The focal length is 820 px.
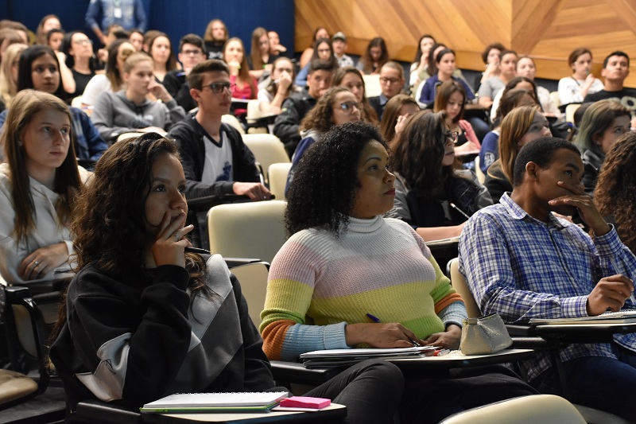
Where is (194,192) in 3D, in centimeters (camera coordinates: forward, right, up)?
(382, -58, 9)

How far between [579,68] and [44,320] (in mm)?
6717

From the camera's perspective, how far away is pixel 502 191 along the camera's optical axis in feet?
13.0

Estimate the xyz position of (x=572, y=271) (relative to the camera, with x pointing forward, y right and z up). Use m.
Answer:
(2.48, 0.77, -0.18)

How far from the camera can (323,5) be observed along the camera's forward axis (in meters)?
11.2

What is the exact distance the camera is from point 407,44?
10.4 metres

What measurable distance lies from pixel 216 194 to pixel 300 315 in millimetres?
1800

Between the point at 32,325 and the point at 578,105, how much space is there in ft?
18.8

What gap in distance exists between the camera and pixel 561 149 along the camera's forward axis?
253 centimetres

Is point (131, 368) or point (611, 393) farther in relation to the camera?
point (611, 393)

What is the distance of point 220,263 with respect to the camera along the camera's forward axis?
1.86m

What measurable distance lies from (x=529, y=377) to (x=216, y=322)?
1.04 metres

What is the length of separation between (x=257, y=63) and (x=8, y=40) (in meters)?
3.73

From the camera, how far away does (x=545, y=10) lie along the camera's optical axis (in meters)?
9.03

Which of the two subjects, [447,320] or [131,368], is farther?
[447,320]

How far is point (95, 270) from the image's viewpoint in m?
1.67

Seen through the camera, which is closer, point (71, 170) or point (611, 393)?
point (611, 393)

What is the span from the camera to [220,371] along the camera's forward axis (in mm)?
1735

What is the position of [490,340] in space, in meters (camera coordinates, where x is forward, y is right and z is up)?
(1.88, 0.40, -0.30)

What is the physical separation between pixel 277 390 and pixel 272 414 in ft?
1.28

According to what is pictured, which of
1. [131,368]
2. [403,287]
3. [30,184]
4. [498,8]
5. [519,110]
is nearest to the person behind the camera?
[131,368]

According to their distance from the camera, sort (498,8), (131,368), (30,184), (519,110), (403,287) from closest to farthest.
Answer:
1. (131,368)
2. (403,287)
3. (30,184)
4. (519,110)
5. (498,8)

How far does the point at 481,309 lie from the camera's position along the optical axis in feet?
7.90
